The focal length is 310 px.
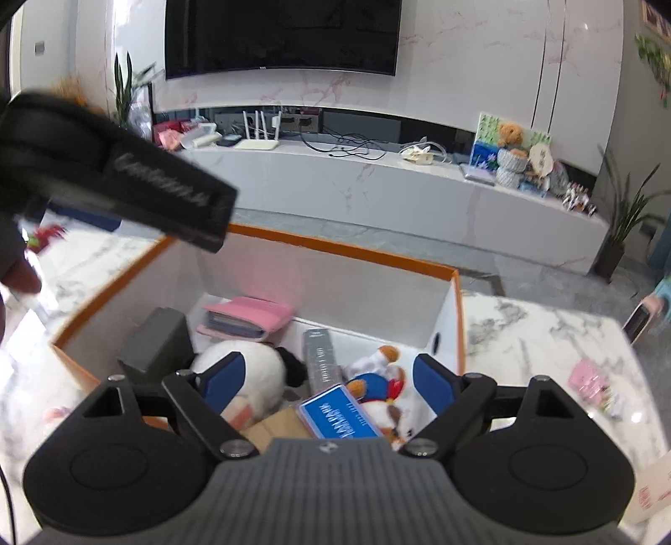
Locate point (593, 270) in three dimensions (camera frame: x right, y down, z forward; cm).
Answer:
(143.3, -6.8, 127.0)

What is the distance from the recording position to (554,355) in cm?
34.5

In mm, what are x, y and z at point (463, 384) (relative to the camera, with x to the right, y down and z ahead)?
(43, 33, 92)

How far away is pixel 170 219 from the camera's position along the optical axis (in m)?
0.080

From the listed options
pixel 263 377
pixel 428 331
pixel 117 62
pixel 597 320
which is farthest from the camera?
pixel 117 62

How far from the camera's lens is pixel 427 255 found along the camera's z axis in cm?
126.9

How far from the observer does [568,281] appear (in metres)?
1.205

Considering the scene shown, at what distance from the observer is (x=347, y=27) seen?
1.009 metres

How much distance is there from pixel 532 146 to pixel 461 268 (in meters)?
0.719

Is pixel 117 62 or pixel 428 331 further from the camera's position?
pixel 117 62

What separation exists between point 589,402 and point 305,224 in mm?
1290

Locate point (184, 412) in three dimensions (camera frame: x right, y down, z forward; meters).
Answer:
(-0.037, 0.033, 0.068)

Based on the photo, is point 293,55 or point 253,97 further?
point 253,97

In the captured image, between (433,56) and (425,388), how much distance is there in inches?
58.99

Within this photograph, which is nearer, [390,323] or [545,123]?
[390,323]

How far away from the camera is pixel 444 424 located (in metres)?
0.066

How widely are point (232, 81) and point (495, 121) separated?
1.327 m

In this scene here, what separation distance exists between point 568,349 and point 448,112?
1271 millimetres

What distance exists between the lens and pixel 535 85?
3.340 ft

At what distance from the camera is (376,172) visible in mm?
1265

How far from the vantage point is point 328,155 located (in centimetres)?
128.2

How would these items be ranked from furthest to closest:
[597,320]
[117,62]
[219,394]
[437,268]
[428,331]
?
[117,62], [597,320], [428,331], [437,268], [219,394]

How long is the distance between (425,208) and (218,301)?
113.1 centimetres
